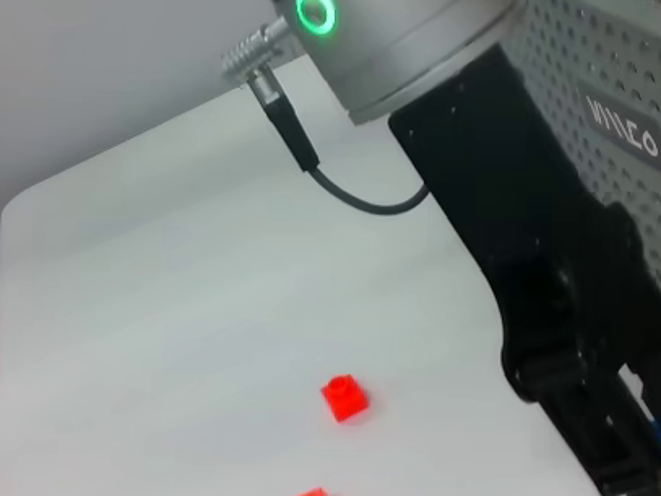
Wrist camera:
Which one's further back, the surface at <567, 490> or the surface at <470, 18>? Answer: the surface at <567, 490>
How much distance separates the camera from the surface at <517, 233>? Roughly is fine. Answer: about 289 mm
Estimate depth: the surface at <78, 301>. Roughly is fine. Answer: about 621 mm
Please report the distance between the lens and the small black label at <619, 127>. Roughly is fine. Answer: about 356 mm
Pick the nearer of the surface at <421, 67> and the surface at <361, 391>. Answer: the surface at <421, 67>
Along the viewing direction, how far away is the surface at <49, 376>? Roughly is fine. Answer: about 562 mm
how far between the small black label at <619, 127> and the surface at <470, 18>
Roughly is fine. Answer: about 119 mm
